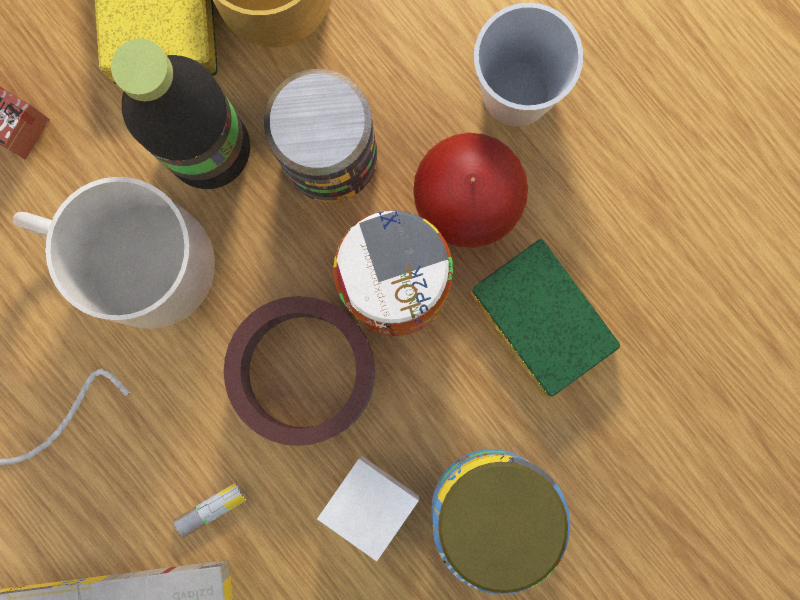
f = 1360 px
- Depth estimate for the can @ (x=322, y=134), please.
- 827 mm
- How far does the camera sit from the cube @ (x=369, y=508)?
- 884 mm
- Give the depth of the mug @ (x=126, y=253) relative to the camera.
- 942 mm
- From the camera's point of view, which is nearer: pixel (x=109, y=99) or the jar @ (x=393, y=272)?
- the jar @ (x=393, y=272)
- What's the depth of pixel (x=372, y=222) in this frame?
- 825 mm
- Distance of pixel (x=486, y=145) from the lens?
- 886 mm
